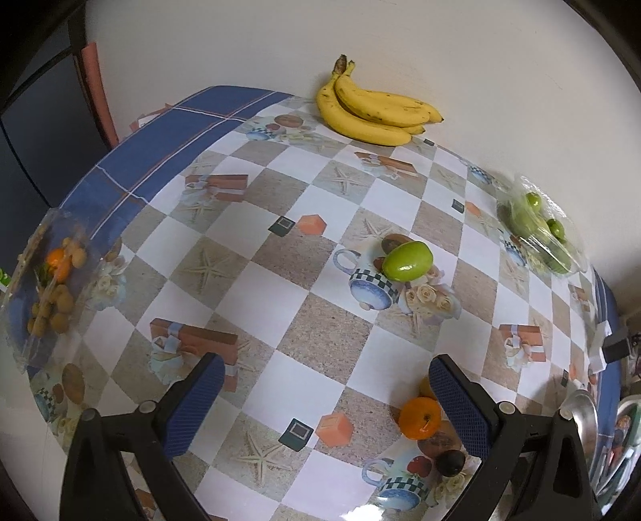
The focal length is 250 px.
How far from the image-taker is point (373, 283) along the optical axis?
0.782 ft

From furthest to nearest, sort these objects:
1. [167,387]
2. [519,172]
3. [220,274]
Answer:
[519,172]
[220,274]
[167,387]

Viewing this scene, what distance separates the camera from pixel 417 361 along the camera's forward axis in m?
0.209

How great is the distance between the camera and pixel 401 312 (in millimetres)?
229

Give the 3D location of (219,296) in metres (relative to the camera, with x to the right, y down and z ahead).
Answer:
(-0.098, 0.014, 0.215)

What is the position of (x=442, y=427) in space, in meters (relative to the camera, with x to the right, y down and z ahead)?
(0.111, 0.136, 0.182)

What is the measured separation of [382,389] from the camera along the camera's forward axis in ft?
0.642

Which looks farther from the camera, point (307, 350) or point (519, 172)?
point (519, 172)

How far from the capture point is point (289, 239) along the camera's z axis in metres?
0.249

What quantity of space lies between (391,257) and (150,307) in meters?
0.241

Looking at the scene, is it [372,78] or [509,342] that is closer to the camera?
[509,342]

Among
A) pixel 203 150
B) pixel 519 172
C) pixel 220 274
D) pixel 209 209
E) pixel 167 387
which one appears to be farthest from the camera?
pixel 519 172

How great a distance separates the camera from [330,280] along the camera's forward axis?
235mm

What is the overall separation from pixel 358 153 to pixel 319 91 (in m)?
0.137

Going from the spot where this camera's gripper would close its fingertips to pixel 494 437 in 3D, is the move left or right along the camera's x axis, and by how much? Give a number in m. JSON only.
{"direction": "right", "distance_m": 0.055}

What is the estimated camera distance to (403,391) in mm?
196

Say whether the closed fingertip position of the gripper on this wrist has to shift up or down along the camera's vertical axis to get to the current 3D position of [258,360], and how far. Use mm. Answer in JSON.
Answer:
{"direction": "down", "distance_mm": 31}

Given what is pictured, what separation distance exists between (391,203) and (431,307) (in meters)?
0.137

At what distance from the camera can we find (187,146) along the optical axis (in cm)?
31.0

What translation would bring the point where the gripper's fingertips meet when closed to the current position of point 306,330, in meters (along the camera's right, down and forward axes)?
(-0.015, 0.008, 0.081)

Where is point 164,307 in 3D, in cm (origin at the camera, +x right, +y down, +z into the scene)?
(-15.6, 2.4, 20.2)

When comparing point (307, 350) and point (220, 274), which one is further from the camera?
point (220, 274)

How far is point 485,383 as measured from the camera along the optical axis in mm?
203

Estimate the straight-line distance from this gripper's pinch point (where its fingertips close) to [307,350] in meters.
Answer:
0.078

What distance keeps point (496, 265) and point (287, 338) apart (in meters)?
0.274

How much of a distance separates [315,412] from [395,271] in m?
0.142

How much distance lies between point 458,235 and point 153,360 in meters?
0.370
